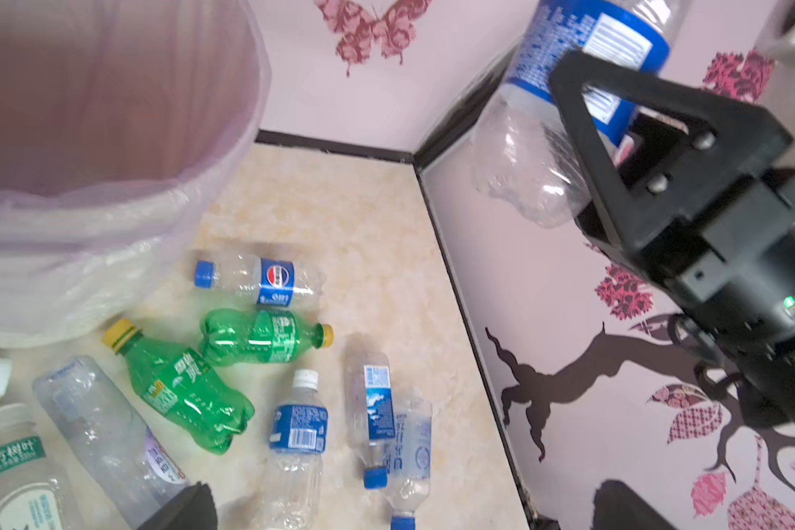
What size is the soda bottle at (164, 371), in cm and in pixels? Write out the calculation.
Real size ~ 15.9 cm
Edge pixels: (109, 327), (239, 432)
Size in the image = sqrt((239 - 109)**2 + (432 - 327)**2) = 167 px
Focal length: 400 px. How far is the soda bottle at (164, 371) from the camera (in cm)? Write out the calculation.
Distance from the camera = focal length * real size / size in the image = 400 * 15.9 / 167 = 38.1 cm
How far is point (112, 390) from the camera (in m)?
0.376
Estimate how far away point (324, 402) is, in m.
0.549
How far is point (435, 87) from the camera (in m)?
0.746
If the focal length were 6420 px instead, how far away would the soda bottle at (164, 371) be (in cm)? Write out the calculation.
Distance from the camera = focal length * real size / size in the image = 6420 * 15.9 / 167 = 611.2 cm
